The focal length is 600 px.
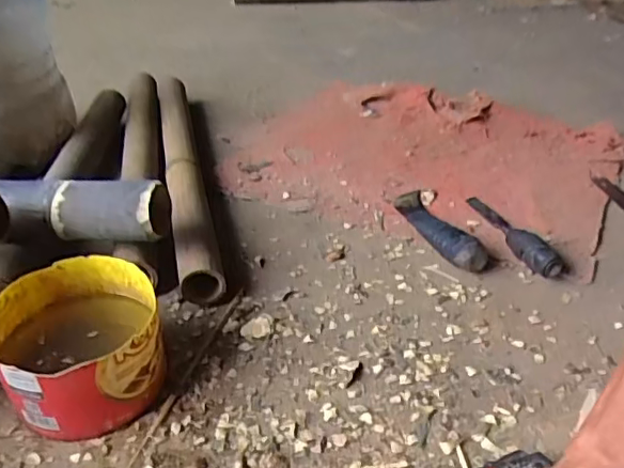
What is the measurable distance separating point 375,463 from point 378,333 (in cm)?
15.9

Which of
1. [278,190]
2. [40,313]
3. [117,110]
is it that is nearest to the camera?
[40,313]

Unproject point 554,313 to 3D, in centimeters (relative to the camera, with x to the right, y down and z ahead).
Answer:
(27.6, 9.1, 67.2)

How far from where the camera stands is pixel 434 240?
763 millimetres

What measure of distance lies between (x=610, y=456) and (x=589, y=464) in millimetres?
13

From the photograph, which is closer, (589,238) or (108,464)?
(108,464)

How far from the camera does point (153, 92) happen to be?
1153mm

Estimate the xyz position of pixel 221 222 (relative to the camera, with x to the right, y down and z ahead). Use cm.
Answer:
(-12.0, -1.5, 80.8)

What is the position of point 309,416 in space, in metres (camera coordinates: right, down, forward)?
(-0.002, 0.175, 0.579)

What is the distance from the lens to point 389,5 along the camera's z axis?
5.189 feet

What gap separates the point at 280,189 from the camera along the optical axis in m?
0.91

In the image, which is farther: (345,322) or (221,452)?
(345,322)

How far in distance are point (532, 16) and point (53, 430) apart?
1.44 metres

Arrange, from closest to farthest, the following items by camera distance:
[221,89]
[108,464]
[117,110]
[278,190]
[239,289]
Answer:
1. [108,464]
2. [239,289]
3. [278,190]
4. [117,110]
5. [221,89]

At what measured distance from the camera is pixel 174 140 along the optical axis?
93.5 centimetres

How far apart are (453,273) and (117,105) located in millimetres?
711

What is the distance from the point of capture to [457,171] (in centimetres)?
91.5

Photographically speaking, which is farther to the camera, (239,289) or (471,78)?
(471,78)

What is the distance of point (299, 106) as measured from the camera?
113.0 cm

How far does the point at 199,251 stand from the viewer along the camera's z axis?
70.3 cm

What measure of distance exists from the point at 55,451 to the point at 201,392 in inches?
5.37

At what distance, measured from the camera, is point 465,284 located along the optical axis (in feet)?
2.36

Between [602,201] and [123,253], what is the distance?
2.122 feet
